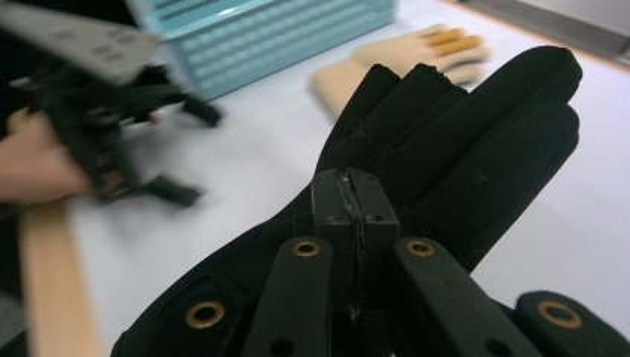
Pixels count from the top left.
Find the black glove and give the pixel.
(477, 134)
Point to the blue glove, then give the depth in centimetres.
Not found
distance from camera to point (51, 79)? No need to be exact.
20cm
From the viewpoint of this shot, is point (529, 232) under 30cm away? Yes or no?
Yes
